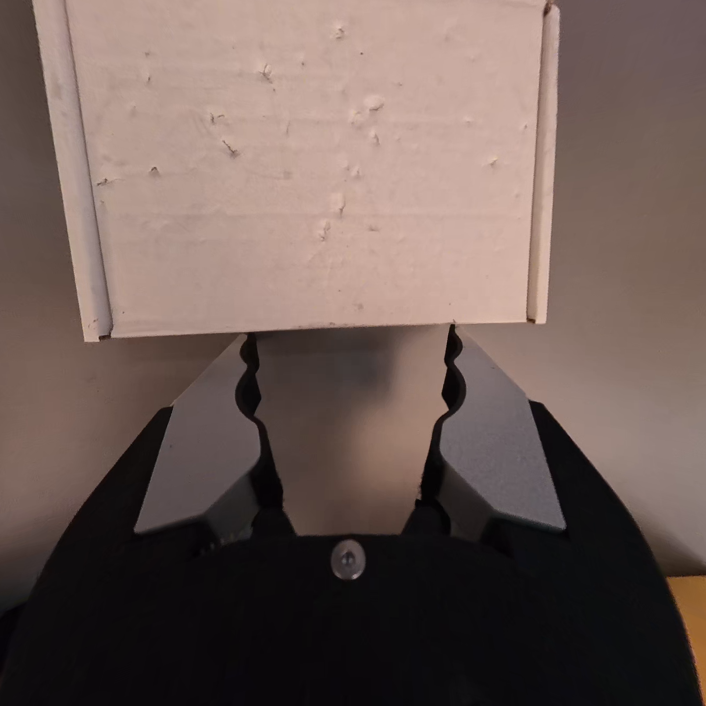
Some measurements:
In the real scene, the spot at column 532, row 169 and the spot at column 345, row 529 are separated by 197mm, point to point.
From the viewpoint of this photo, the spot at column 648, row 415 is 192mm away.
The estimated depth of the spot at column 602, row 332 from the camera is 178mm.
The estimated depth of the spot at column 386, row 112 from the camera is 95mm.
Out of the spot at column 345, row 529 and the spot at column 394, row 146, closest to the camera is the spot at column 394, row 146.
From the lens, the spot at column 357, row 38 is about 91mm away.
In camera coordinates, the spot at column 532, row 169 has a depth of 105mm.
